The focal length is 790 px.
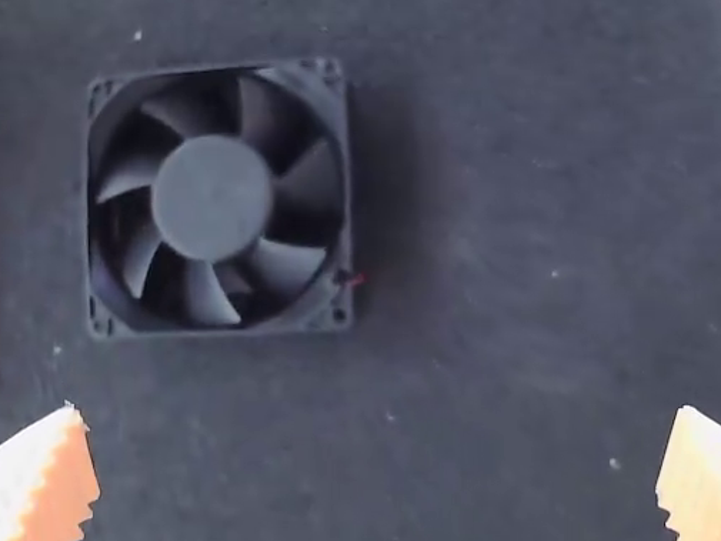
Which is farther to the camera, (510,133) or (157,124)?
(510,133)

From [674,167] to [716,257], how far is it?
0.040 metres

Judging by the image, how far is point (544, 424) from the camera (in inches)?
11.46

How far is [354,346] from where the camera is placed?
292mm

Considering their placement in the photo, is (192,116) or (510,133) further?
(510,133)

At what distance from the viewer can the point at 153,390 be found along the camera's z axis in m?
0.292

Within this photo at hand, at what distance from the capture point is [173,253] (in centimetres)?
26.4

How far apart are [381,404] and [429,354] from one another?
0.084 ft

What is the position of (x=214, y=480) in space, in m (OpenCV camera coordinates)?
(-0.057, 0.081, 0.292)

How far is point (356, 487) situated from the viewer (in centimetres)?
29.2

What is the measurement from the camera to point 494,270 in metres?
0.292

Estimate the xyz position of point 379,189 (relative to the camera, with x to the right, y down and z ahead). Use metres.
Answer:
(0.007, -0.030, 0.293)

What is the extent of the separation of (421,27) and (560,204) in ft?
0.286

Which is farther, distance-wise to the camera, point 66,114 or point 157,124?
point 66,114

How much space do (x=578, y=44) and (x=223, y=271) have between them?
6.49 inches

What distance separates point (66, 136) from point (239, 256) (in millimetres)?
98

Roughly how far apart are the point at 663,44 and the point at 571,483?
0.184 meters

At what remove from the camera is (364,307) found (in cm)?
29.2

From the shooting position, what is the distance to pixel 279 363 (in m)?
0.292

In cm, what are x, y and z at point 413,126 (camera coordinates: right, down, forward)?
(2.0, -5.5, 29.3)

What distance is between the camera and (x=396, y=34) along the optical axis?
0.294 meters
